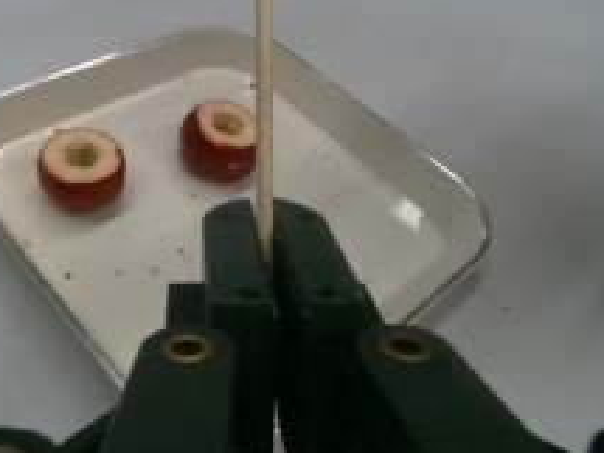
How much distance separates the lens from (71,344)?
0.561 feet

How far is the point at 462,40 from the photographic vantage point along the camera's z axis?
0.357 m

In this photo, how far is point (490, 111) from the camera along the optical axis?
0.316 metres

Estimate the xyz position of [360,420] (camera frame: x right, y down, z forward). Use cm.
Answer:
(0.6, 2.0, 6.7)

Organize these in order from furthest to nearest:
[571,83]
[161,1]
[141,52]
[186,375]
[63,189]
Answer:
[571,83] > [161,1] > [141,52] > [63,189] > [186,375]

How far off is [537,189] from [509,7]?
17.1 centimetres

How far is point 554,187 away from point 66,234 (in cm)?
21.0

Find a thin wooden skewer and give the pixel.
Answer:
[265, 49]

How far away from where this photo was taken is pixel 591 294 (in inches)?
9.78

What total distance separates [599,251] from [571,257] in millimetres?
15

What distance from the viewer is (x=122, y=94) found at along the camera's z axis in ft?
0.794

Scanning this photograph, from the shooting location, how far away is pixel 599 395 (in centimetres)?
21.7

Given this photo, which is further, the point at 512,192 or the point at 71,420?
the point at 512,192

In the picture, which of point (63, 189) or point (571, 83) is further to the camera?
point (571, 83)

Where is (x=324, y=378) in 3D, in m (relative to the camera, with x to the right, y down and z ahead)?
(0.002, 0.017, 0.071)

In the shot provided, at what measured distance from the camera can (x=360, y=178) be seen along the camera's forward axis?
25.1cm

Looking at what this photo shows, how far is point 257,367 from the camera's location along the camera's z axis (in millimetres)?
73

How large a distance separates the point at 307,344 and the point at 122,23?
0.256 metres
